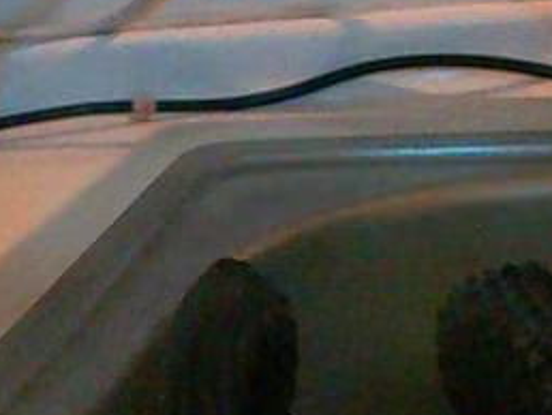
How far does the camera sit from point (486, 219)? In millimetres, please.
The depth is 290 mm.
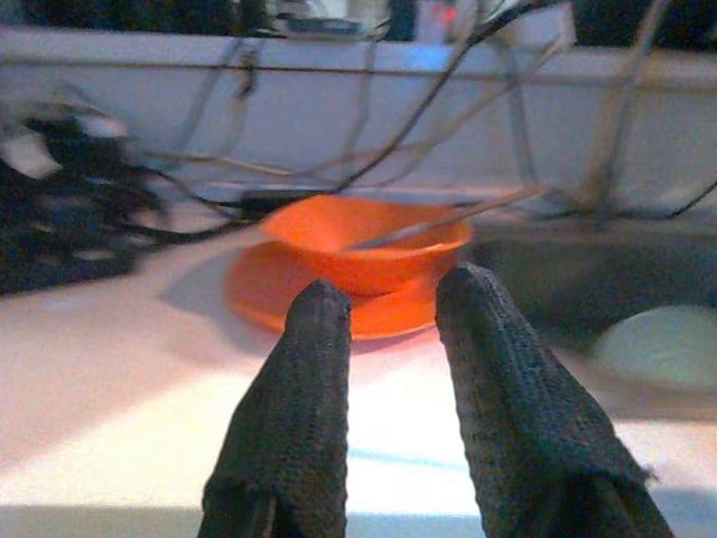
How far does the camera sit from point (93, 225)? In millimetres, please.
The depth is 431 mm.
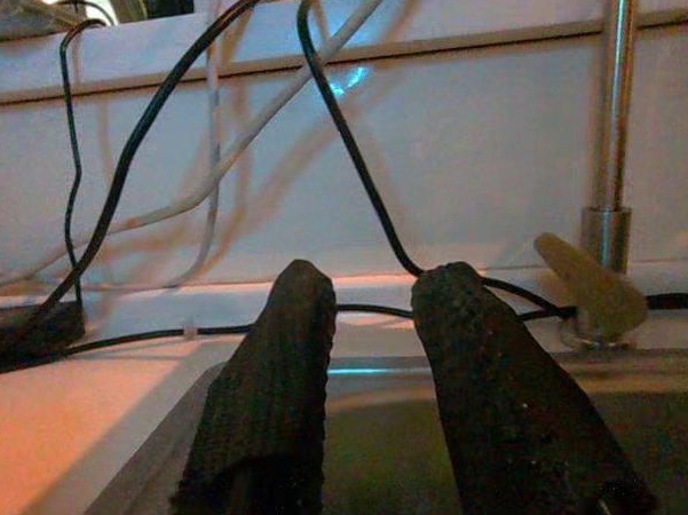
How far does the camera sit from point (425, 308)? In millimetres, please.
The depth is 101 mm.
